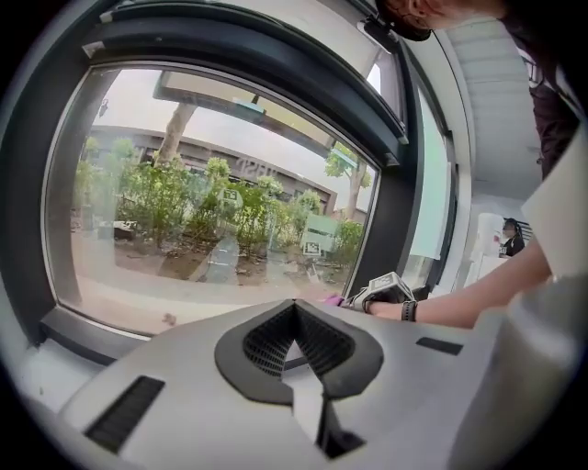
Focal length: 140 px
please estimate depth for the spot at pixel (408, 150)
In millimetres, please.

Approximately 304 millimetres.

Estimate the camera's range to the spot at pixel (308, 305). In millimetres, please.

Roughly 75 millimetres from the viewpoint.

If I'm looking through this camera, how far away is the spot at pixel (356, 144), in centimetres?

Roughly 30.9 centimetres.

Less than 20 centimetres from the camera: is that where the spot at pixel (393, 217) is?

no

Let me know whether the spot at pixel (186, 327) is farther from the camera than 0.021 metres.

yes

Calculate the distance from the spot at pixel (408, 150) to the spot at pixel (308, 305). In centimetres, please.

I'd say 49.3 centimetres.

